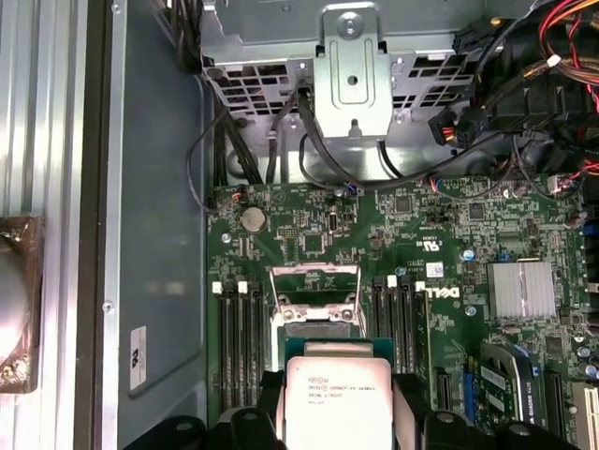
Prompt: what depth is the green motherboard at <393, 234> at
(Unit: cm) Leave out the unit.
Response: 30.0

Prompt: If I drew a straight line from the spot at pixel <487, 319> to the green motherboard at <393, 234>, how long would it be? (Unit: cm) Leave out the unit.
Response: 9.8

Prompt: the camera and the cpu cover at <315, 279> less than 54 cm apart?
Response: yep

Prompt: Tell me if the spot at pixel <175, 205> is farther away than the spot at pixel <366, 434>.
Response: yep

